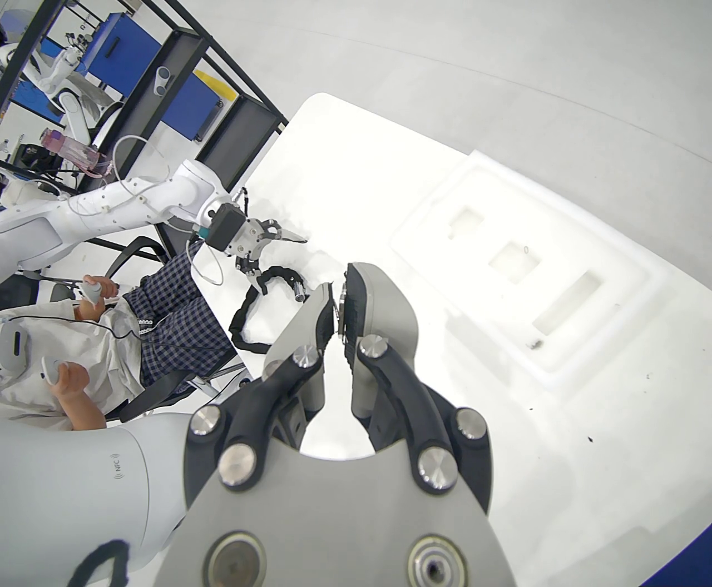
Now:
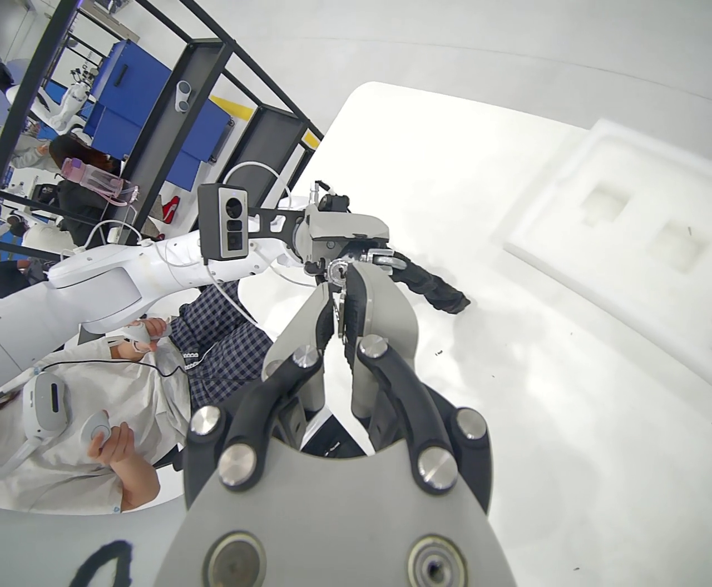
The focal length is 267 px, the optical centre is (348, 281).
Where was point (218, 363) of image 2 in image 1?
[169, 331]
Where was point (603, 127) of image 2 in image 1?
[475, 157]
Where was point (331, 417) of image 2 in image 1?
hidden
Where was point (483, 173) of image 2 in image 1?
[391, 187]
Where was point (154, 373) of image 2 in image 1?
[110, 334]
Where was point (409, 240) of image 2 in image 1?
[329, 237]
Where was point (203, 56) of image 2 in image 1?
[186, 44]
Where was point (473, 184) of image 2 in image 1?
[383, 195]
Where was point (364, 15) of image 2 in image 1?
[357, 15]
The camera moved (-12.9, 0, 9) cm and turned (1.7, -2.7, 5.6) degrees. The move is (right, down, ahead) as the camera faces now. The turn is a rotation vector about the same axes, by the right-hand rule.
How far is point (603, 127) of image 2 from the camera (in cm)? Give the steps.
In image 1: (475, 157)
Lens distortion: too large to triangulate
Depth by eye ≈ 30.9 cm
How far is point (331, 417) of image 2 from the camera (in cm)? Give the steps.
In image 1: hidden, so can't triangulate
Depth by eye ≈ 76.7 cm
